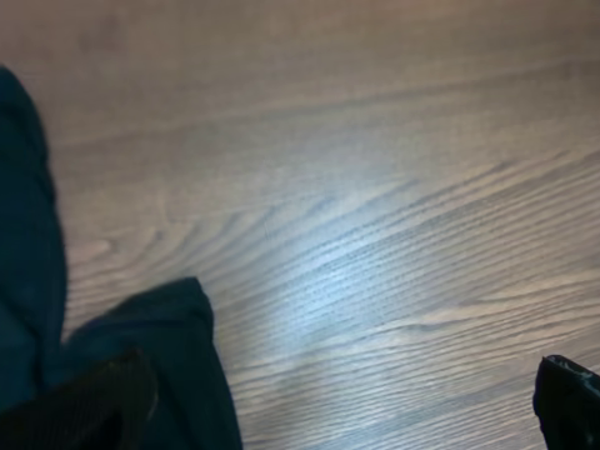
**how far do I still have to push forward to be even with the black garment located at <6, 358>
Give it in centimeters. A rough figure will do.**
14 centimeters

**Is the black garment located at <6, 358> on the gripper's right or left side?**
left

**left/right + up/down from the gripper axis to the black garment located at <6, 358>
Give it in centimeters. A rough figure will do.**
left: 23 centimeters, then down: 13 centimeters

